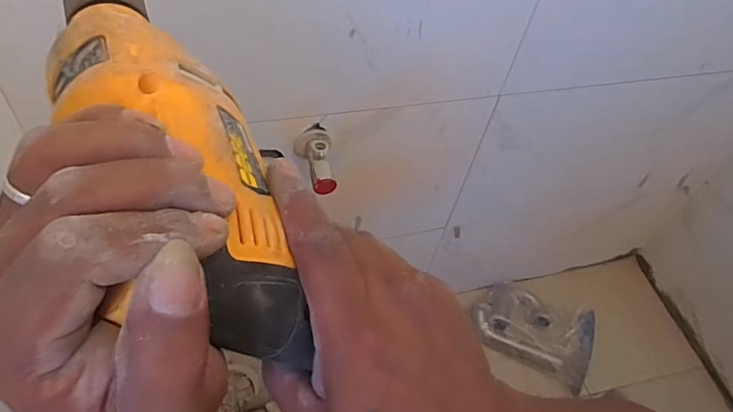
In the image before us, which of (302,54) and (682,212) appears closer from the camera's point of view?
(302,54)

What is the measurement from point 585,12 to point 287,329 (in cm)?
95.6

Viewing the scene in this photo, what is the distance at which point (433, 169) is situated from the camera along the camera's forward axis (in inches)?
29.88

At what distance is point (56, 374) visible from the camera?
0.480ft

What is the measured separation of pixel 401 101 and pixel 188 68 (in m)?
0.418

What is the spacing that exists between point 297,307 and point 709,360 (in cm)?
127.1

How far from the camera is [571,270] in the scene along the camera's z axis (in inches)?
46.70

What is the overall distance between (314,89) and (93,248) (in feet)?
1.445

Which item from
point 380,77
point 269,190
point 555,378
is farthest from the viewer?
point 555,378

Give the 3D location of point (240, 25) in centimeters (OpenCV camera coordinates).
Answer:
(-11.6, -16.7, 46.4)

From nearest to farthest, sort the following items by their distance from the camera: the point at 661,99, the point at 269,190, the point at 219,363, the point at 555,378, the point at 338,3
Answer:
the point at 219,363, the point at 269,190, the point at 338,3, the point at 661,99, the point at 555,378

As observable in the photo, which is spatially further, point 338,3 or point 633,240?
point 633,240

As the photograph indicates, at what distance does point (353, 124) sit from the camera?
62.4 centimetres

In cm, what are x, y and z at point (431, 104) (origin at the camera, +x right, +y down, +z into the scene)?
(8.4, -13.2, 65.8)

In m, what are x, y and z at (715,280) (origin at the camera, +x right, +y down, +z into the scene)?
(0.745, 0.159, 1.076)

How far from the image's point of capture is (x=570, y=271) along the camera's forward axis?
118.7 cm

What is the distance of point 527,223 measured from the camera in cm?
117.2

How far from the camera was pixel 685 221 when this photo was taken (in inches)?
42.46

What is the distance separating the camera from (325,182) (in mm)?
581

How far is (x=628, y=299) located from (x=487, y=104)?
78.0 centimetres

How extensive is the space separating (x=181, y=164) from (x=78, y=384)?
72mm

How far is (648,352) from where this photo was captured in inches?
45.73

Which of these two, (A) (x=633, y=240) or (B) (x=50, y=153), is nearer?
(B) (x=50, y=153)
